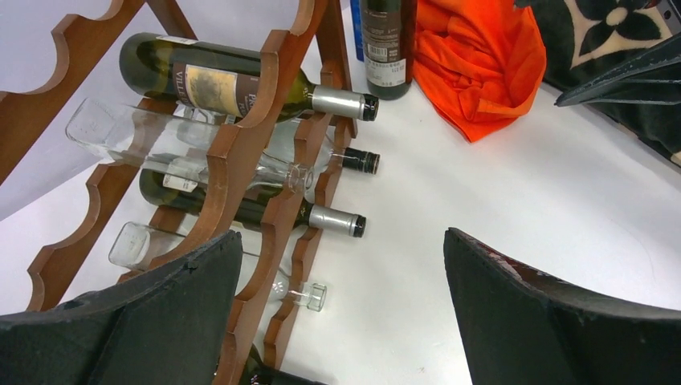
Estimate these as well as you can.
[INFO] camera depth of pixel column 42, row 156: 53.4 centimeters.
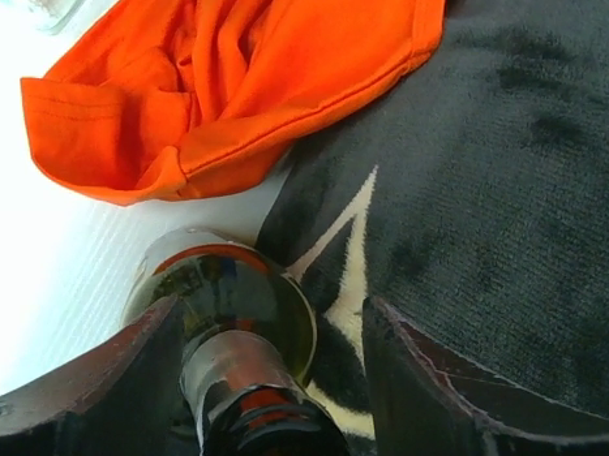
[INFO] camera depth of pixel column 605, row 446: 4.2 centimeters.
